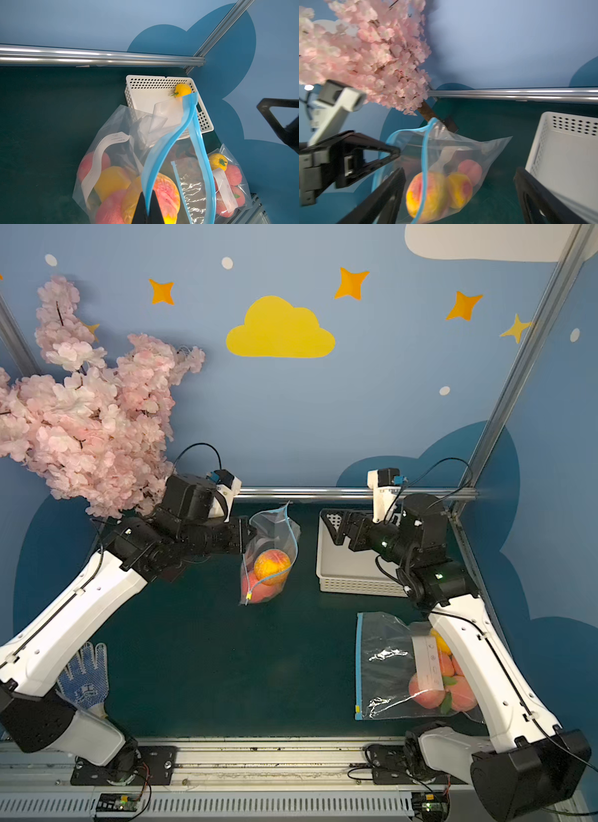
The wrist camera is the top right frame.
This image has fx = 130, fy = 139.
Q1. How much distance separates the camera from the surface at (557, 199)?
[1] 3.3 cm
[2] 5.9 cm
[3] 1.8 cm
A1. 2

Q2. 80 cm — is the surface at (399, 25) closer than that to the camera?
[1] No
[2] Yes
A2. 2

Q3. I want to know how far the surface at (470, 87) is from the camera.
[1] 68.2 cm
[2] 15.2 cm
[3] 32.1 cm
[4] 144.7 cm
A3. 1

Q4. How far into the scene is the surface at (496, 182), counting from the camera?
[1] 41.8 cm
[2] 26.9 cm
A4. 1

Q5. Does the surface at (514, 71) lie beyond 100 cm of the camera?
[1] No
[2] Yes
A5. 1

